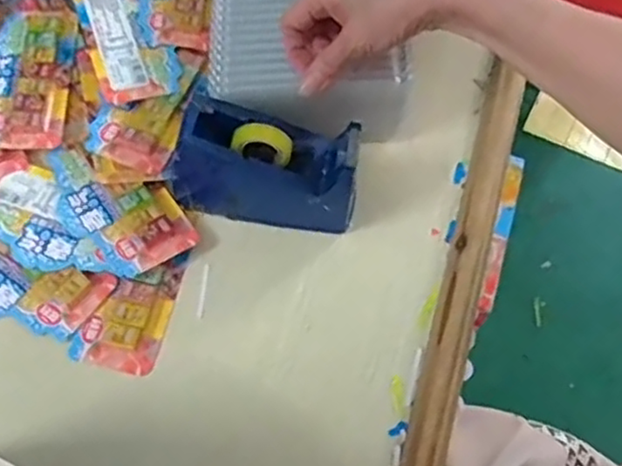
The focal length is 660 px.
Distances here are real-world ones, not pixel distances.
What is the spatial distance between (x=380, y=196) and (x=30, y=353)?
0.946 feet

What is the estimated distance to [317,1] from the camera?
1.497 feet

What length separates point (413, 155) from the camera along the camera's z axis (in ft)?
1.81

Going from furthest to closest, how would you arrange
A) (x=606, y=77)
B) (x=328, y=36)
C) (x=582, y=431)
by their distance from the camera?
1. (x=582, y=431)
2. (x=328, y=36)
3. (x=606, y=77)

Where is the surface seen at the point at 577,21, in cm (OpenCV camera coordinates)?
(15.0, -11.9, 38.4)

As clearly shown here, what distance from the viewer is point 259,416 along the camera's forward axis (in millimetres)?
456

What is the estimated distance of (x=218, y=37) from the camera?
0.52 meters

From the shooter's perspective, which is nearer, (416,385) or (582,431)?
(416,385)

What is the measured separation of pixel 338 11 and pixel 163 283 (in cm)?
23.0

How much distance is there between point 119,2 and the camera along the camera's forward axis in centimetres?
58.5

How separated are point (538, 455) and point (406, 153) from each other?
0.838ft

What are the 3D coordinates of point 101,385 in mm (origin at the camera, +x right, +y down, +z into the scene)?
(-147, 107, 458)

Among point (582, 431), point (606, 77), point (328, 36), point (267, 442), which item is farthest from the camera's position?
point (582, 431)

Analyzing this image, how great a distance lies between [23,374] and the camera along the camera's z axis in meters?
0.46

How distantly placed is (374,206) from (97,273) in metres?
0.22

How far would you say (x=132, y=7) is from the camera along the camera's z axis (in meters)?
0.58

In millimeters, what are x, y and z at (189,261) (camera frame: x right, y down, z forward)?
(-92, 22, 501)

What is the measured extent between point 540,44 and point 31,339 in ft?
1.29

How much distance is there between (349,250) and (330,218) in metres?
0.03

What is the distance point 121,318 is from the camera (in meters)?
0.47

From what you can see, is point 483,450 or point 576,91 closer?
point 576,91

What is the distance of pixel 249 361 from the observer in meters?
0.47

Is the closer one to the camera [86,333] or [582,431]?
[86,333]
